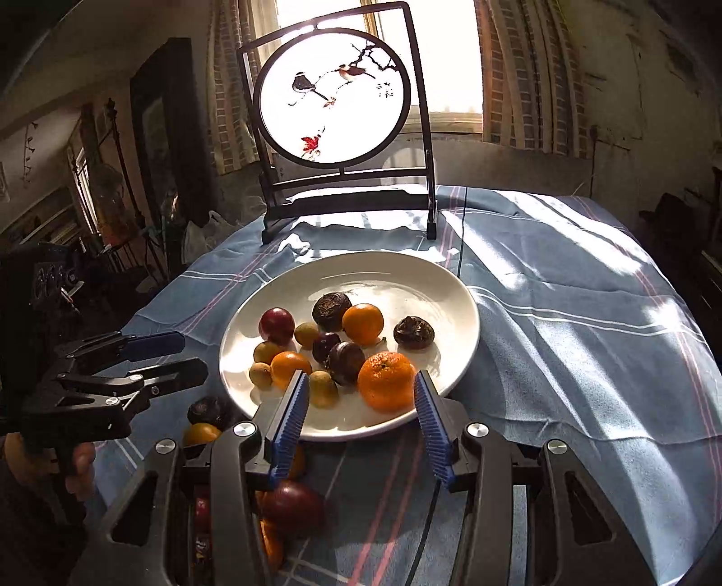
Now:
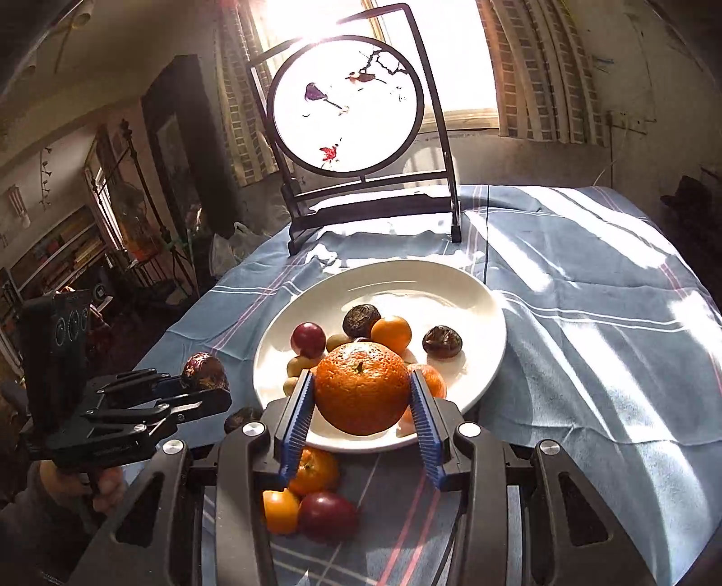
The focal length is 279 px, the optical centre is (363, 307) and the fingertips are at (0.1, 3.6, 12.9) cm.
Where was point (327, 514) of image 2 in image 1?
[292, 505]
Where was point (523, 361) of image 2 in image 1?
[496, 356]
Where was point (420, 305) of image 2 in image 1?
[393, 296]
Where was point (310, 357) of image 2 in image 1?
[278, 343]
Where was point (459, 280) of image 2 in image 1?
[434, 274]
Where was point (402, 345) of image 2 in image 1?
[373, 334]
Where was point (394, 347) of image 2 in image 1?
[365, 336]
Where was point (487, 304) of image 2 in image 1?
[461, 299]
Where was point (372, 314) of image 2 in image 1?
[343, 302]
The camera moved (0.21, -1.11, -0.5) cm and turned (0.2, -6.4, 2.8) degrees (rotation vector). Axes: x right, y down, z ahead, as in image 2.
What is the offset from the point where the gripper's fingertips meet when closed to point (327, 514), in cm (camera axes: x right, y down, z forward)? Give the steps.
Same point in image 1: (292, 505)
Lens distortion: too large to triangulate
Estimated depth ≈ 13.7 cm
Right of the camera ≈ -2.3 cm
Down from the camera ≈ 13.0 cm
Offset = (right, down, depth) - fingertips = (-2.3, 13.0, 13.7) - (0.1, 3.6, 12.9) = (-2.4, 9.4, 0.8) cm
If I closed now, would that point be between the fingertips? no
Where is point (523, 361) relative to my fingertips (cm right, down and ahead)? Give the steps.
Same point in image 1: (496, 356)
Lens distortion: too large to triangulate
Estimated depth ≈ 22.1 cm
Right of the camera ≈ 14.6 cm
Down from the camera ≈ 5.0 cm
Offset = (right, down, depth) - fingertips = (14.6, 5.0, 22.1) - (0.1, 3.6, 12.9) = (14.5, 1.4, 9.2) cm
If I closed now, would that point be between the fingertips? no
